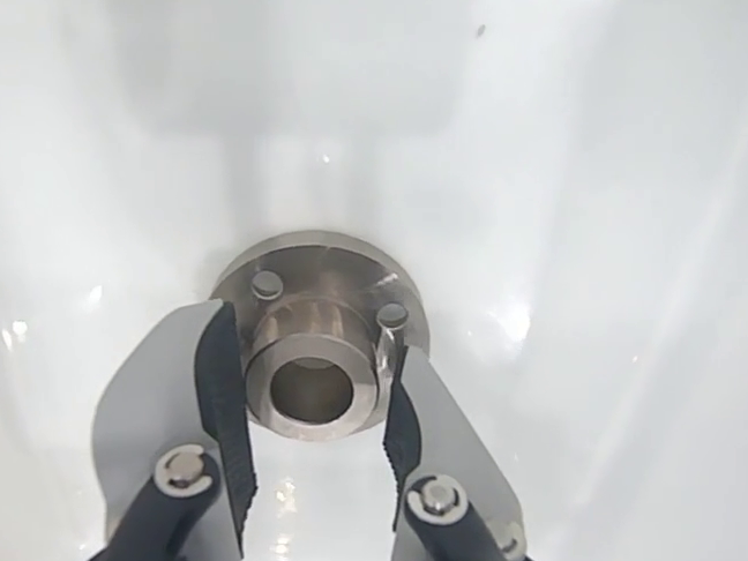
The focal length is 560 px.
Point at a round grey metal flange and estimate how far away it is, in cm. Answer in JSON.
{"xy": [327, 311], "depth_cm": 12.2}
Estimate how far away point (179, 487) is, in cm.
8.8
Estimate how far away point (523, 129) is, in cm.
11.2
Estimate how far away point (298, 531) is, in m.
0.185
